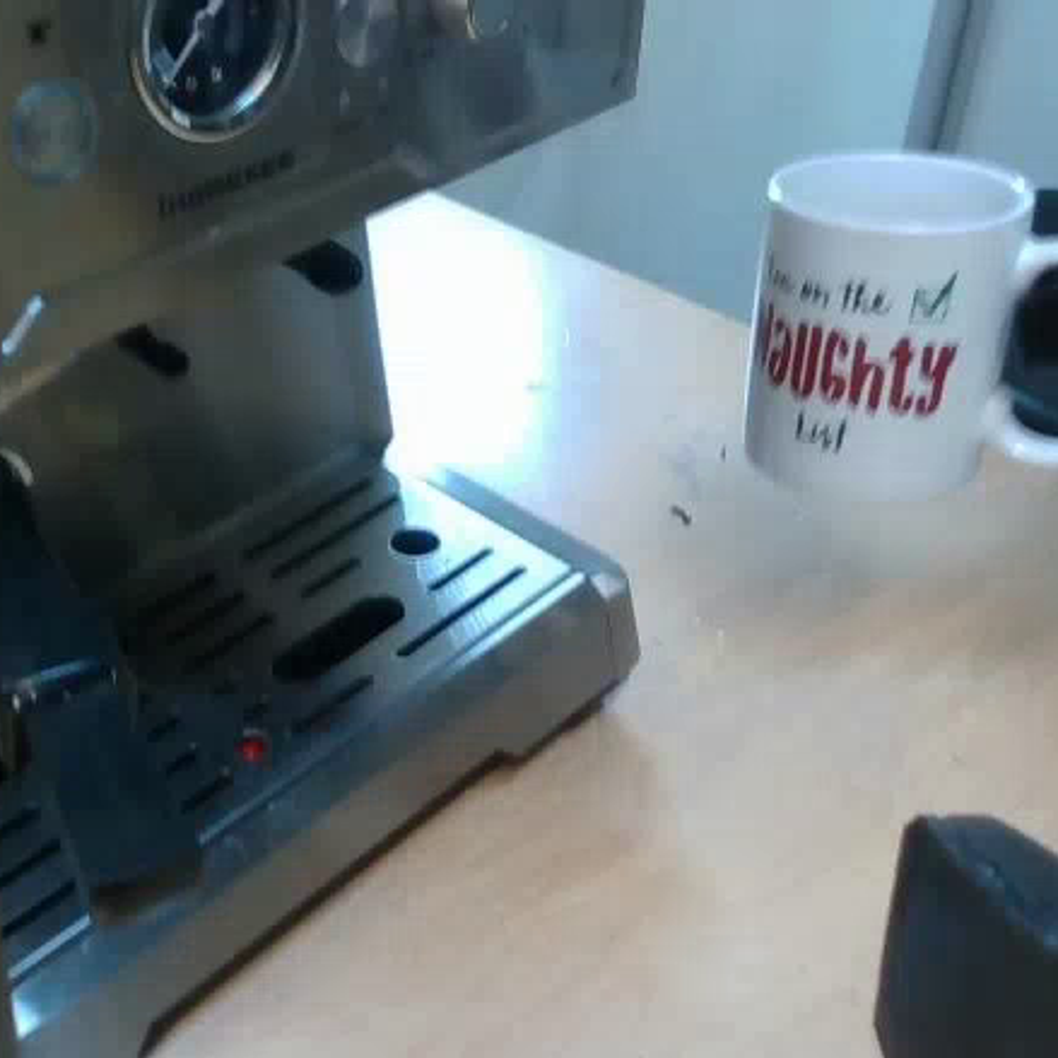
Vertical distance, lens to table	38 cm.
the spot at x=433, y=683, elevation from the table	5 cm.
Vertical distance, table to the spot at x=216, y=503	7 cm.
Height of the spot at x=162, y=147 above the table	26 cm.
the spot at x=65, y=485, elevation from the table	11 cm.
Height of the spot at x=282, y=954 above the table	0 cm.
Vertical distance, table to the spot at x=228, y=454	9 cm.
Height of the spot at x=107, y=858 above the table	19 cm.
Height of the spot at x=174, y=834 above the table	19 cm.
